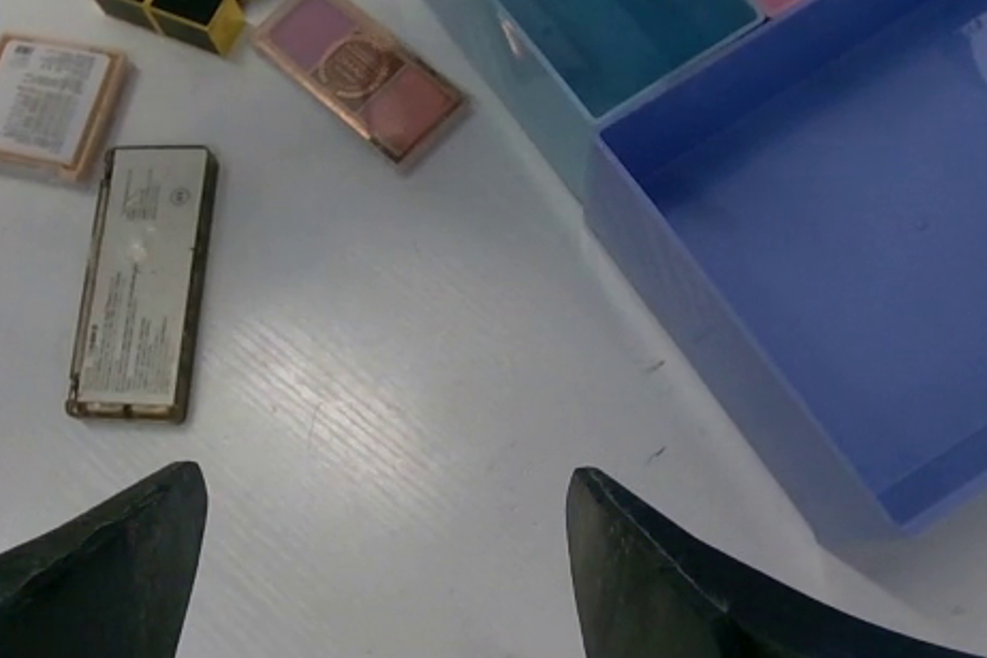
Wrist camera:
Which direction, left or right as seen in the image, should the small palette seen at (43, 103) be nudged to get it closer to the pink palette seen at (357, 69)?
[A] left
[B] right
B
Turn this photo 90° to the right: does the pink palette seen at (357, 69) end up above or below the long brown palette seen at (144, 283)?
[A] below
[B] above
A
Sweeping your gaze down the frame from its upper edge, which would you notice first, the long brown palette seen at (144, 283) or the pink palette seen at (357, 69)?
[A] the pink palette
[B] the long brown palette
A
